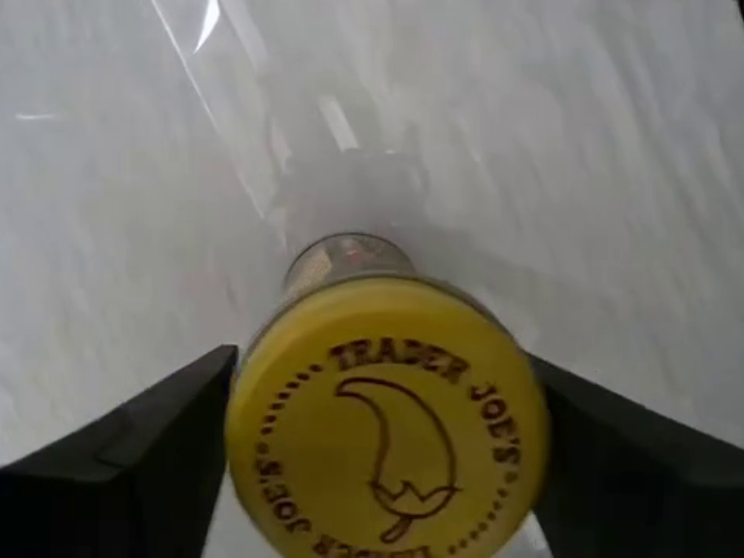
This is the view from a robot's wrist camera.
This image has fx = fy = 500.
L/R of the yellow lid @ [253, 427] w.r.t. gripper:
Left.
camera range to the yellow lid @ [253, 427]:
69 mm.
